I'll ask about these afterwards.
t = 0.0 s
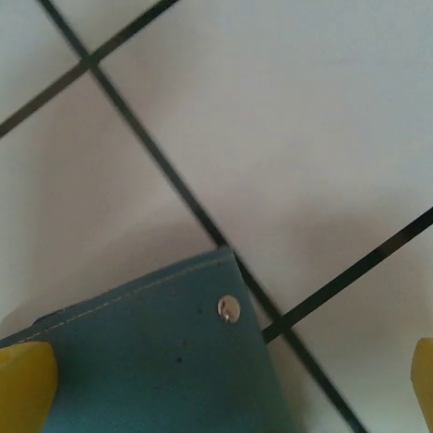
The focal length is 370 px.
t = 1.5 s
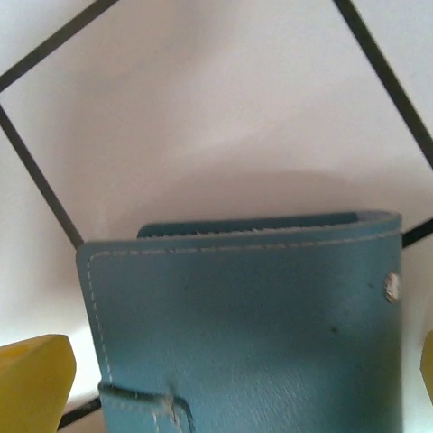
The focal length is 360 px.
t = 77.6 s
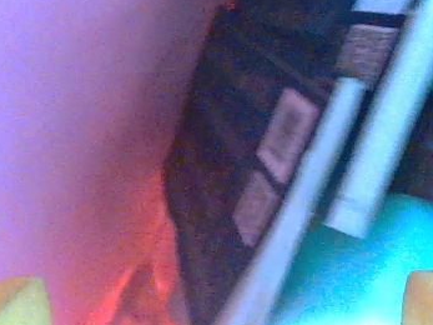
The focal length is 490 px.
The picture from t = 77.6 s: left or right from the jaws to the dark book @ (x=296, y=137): right
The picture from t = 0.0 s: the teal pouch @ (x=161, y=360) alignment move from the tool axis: left by 2 cm; down by 0 cm
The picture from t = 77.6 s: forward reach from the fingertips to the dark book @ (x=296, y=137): 11 cm
